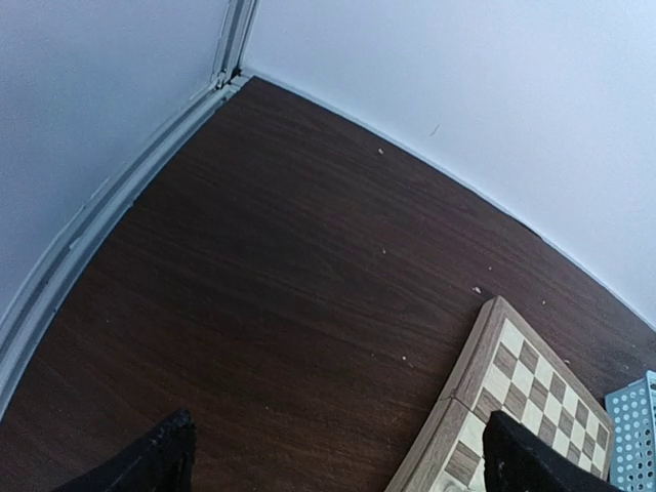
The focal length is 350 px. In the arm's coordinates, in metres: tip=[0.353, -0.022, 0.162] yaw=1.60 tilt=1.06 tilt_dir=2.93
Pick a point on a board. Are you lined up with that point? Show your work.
Board: at (508, 371)
Spot straight below the gripper: (251, 445)
Error right in the image ≈ 0.238 m
Error up in the image ≈ 0.067 m
Image right, in the arm's axes = (cos(yaw), sin(yaw)) = (cos(1.60), sin(1.60)) = (-0.029, 1.000)
Image up, in the arm's axes = (-sin(yaw), cos(yaw)) = (-1.000, -0.029)
Move = error right × image right + error up × image up = 0.238 × (-0.029, 1.000) + 0.067 × (-1.000, -0.029) = (-0.074, 0.236) m
Target = tip + move = (0.353, -0.022) + (-0.074, 0.236) = (0.279, 0.214) m
Distance to move = √((-0.074)² + 0.236²) = 0.247 m
Lined up (within 0.02 m)? 0.247 ≥ 0.02, so no
